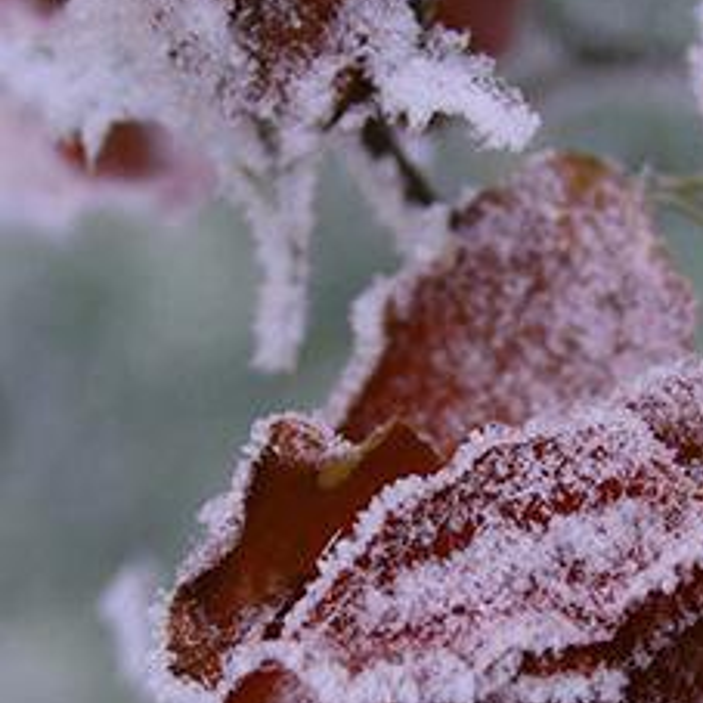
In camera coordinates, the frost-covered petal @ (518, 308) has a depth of 0.228 meters.
